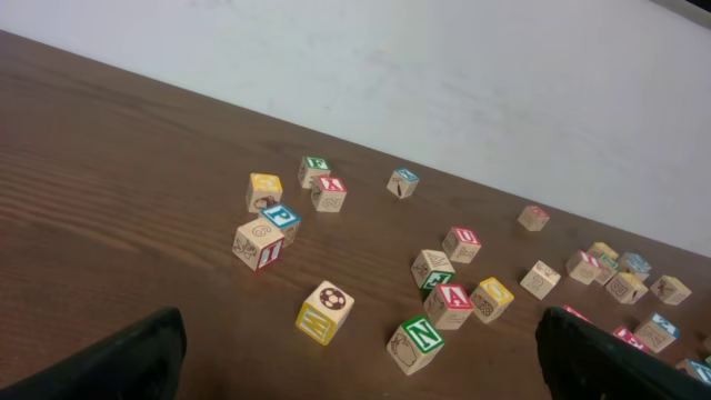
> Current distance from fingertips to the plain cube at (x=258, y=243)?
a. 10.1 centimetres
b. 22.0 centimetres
b. 22.0 centimetres
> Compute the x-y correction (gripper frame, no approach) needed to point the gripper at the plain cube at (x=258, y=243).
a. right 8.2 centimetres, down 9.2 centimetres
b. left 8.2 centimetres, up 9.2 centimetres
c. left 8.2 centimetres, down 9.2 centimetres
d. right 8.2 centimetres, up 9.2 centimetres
c. left 8.2 centimetres, down 9.2 centimetres
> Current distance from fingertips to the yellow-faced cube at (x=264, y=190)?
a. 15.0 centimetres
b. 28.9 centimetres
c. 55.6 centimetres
b. 28.9 centimetres
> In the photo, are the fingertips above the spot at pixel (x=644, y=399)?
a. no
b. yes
b. yes
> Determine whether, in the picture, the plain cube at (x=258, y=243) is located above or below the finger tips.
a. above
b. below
a. above
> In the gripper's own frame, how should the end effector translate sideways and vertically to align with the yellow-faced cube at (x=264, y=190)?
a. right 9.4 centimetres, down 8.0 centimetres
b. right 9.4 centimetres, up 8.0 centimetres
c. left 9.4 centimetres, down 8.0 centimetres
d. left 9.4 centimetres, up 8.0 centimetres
c. left 9.4 centimetres, down 8.0 centimetres
